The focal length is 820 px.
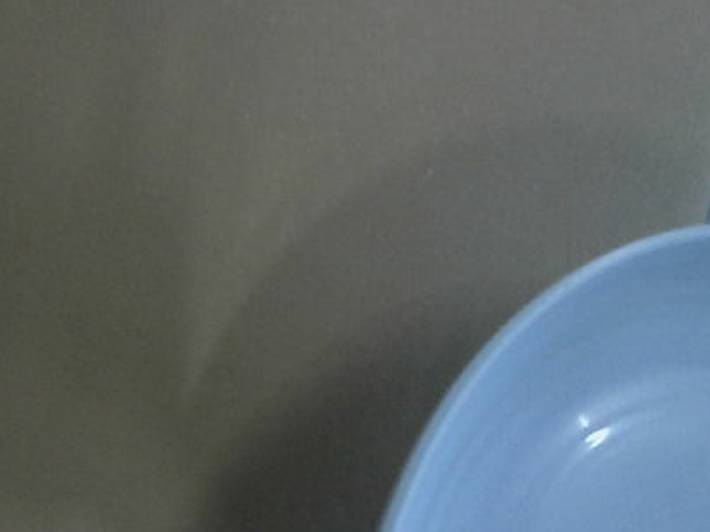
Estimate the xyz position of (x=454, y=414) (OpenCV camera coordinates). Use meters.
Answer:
(0.021, 0.032, 0.176)

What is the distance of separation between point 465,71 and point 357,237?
2.02 inches

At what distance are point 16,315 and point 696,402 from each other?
0.525ft

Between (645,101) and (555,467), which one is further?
(645,101)

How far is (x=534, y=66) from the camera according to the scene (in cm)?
21.9

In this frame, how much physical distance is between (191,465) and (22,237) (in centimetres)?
6.3

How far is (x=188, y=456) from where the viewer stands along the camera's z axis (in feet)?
0.60

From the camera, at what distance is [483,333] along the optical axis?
0.709 ft

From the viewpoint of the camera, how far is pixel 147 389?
0.590 ft

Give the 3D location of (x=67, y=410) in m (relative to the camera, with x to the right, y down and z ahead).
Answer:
(-0.062, 0.031, 0.173)

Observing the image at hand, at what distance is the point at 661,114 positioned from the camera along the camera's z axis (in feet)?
0.78

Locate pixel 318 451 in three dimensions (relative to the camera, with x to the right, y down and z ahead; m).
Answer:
(-0.009, 0.045, 0.198)

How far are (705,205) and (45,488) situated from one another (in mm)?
194

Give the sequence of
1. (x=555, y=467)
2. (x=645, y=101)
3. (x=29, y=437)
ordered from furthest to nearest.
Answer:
(x=645, y=101), (x=555, y=467), (x=29, y=437)

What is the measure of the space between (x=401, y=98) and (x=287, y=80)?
3.0 centimetres

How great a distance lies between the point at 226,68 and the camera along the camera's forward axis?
0.605ft

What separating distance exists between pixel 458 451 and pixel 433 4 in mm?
108

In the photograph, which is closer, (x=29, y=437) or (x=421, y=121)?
(x=29, y=437)

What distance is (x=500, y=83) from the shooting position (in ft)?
0.70

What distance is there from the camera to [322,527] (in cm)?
19.9

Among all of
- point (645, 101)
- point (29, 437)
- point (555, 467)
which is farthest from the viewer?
point (645, 101)

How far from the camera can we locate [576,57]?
0.734 feet
